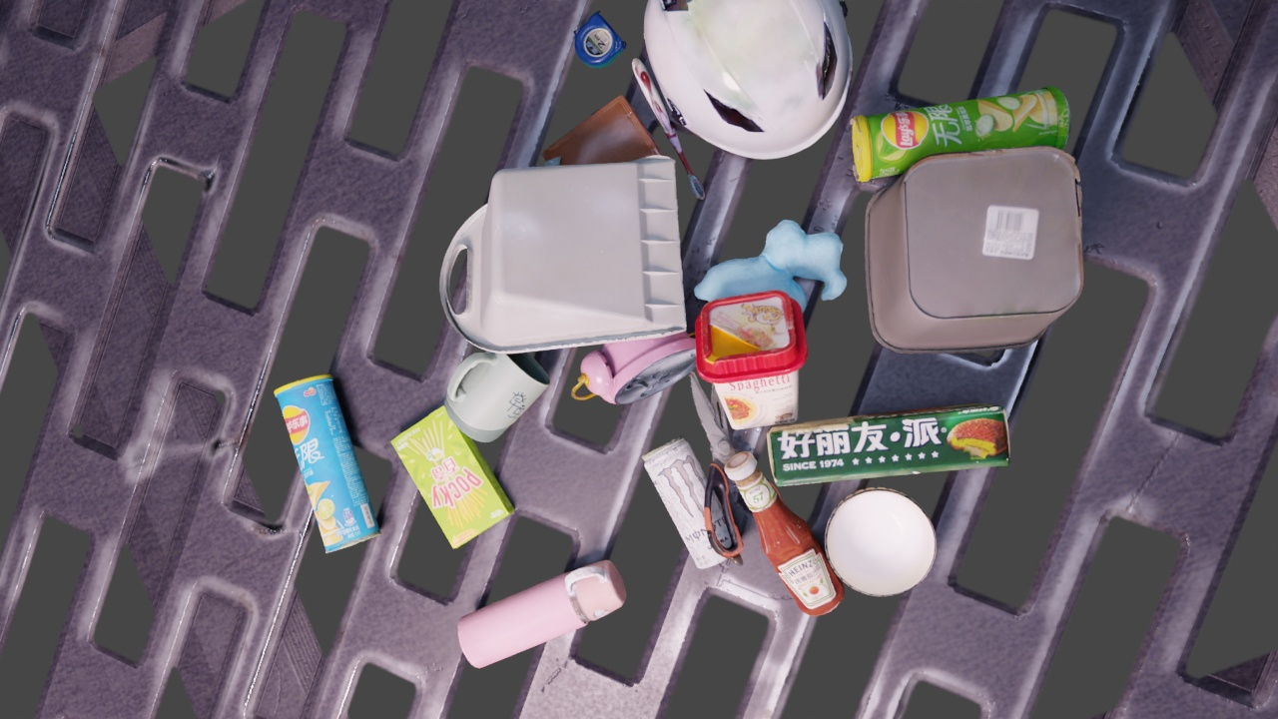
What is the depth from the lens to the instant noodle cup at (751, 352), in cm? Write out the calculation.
Opposite edges: (751, 293), (751, 429)
True span parallel to the image plane: about 14.8 cm
Span in the image = 429 - 293 = 136 px
Focal length: about 920 px
Depth = focal length * true span / span in the image = 920 * 14.8 / 136 = 100.1 cm
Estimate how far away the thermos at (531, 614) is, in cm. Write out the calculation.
Opposite edges: (460, 647), (622, 580)
True span parallel to the image plane: about 20.6 cm
Span in the image = sqrt((622 - 460)^2 + (647 - 580)^2) = 175 px
Depth = focal length * true span / span in the image = 920 * 20.6 / 175 = 108.3 cm
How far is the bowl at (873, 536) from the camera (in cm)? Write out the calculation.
Opposite edges: (823, 542), (936, 542)
True span parallel to the image plane: about 12.5 cm
Span in the image = 936 - 823 = 113 px
Depth = focal length * true span / span in the image = 920 * 12.5 / 113 = 101.8 cm
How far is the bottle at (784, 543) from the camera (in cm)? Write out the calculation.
Opposite edges: (734, 453), (829, 612)
True span parallel to the image plane: about 20.3 cm
Span in the image = sqrt((829 - 734)^2 + (612 - 453)^2) = 185 px
Depth = focal length * true span / span in the image = 920 * 20.3 / 185 = 101.0 cm
